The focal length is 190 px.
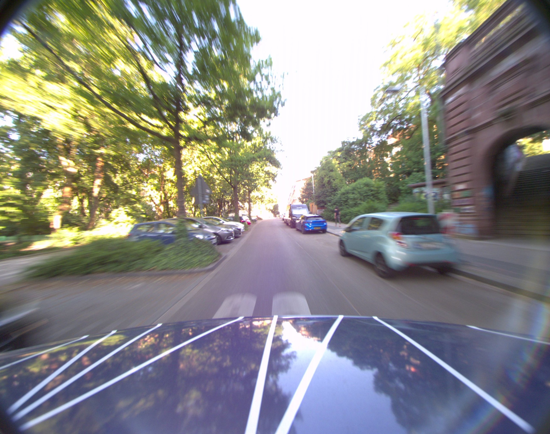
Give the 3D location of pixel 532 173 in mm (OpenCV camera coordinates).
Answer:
(16792, -3022, 12653)

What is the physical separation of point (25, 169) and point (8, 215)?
7706mm

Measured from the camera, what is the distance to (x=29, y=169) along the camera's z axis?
15.0m

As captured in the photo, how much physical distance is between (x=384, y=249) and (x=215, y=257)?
519 centimetres

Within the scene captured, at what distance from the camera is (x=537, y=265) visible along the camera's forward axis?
4.72 metres

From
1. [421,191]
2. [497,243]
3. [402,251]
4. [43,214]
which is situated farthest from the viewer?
[421,191]

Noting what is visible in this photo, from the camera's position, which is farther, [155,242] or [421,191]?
[421,191]

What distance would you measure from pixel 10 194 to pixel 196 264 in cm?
1158

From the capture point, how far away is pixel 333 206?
951 inches

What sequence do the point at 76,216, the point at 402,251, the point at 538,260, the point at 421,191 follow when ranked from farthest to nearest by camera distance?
the point at 76,216 > the point at 421,191 > the point at 538,260 > the point at 402,251

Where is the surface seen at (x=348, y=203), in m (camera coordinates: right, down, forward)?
(7.56, -1.64, 20.16)

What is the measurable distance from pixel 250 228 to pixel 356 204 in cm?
1207

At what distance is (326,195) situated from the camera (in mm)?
24386

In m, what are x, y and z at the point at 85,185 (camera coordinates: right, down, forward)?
(-18.80, -3.36, 19.03)

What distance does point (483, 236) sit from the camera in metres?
7.21

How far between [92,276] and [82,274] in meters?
0.22

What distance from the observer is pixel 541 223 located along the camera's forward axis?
303 inches

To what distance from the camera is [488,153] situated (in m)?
6.84

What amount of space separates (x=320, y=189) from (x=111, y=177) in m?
22.4

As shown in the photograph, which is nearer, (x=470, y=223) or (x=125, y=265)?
(x=125, y=265)

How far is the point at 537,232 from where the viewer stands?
741 cm

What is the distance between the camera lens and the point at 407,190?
19.1 metres

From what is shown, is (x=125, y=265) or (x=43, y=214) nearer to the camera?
(x=125, y=265)
